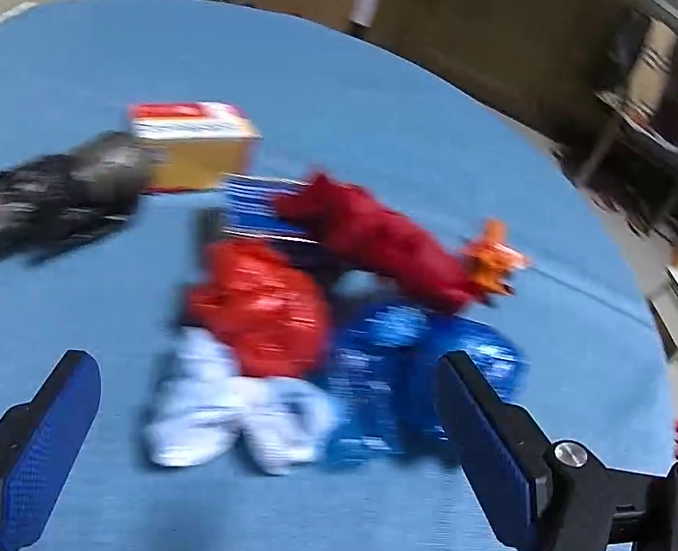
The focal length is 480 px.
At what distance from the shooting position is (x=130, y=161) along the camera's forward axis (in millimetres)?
254

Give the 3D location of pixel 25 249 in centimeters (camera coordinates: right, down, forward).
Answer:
(-18.5, -1.2, 23.9)

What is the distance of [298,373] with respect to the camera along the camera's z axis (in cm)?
22.7

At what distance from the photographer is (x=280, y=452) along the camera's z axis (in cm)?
20.5

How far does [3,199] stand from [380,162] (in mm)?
322

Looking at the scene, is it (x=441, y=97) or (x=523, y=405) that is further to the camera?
(x=441, y=97)

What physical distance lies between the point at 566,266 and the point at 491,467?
39.6 centimetres

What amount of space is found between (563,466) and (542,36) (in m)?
2.77

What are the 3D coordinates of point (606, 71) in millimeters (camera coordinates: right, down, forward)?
(1505, -1037, 2136)

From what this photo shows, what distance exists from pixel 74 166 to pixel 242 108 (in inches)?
8.80

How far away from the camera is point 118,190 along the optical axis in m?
0.25

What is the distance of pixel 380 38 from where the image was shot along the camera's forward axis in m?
2.43

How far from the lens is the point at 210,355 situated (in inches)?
8.17

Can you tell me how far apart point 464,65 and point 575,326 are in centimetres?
248.0

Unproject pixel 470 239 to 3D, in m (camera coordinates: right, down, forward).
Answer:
(0.114, -0.029, 0.400)

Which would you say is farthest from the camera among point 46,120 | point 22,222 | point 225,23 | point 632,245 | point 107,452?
point 632,245

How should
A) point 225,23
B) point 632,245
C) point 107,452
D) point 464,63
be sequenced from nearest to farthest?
point 107,452
point 225,23
point 632,245
point 464,63

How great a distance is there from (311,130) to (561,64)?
2504 millimetres

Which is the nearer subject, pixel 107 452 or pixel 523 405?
pixel 107 452

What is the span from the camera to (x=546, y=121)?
2.54 metres

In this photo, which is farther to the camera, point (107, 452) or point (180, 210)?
point (180, 210)

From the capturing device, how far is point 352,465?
8.90 inches

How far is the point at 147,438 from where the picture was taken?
20.0cm
